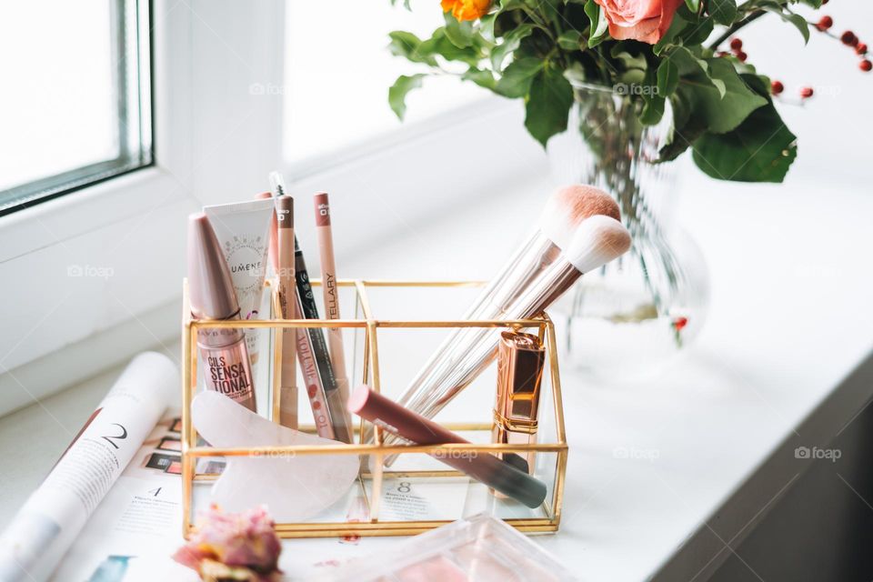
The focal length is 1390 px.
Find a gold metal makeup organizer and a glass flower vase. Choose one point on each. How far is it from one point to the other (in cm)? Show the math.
Gold metal makeup organizer: pixel (376, 448), depth ≈ 69.2 cm
Glass flower vase: pixel (657, 254), depth ≈ 86.1 cm
Offset across the image ≈ 19.5 cm
Depth offset = 86.1 − 69.2 = 16.9 cm
Total distance = √(offset across the image² + depth offset²) = √(19.5² + 16.9²) = 25.8 cm
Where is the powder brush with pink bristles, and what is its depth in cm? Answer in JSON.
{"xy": [525, 290], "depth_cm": 73.8}
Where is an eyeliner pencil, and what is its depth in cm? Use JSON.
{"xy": [330, 294], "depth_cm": 74.2}
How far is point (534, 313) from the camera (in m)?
0.731
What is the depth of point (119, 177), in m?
0.855
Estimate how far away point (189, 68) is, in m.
0.871
